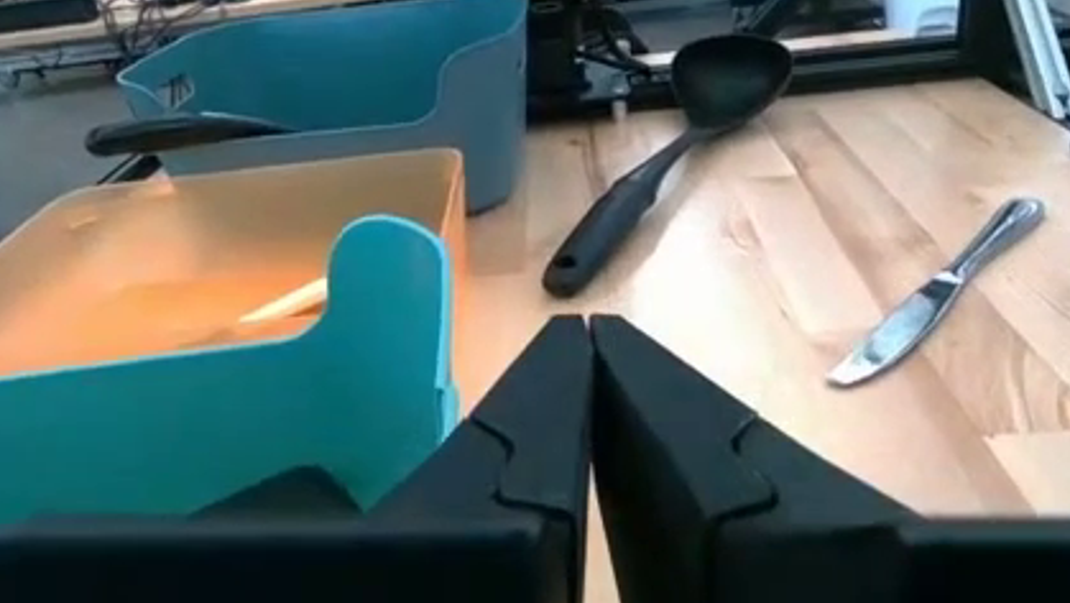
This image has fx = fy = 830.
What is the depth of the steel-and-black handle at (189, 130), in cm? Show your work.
Real span ~ 10.8 cm
Opposite edges: (85, 143), (268, 122)
Span in pixels = sqrt((268 - 85)**2 + (143 - 122)**2) = 184 px
Depth = focal length * real span / span in pixels = 830 * 10.8 / 184 = 48.7 cm
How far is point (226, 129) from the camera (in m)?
0.527
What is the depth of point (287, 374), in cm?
30.6
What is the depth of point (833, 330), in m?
0.396
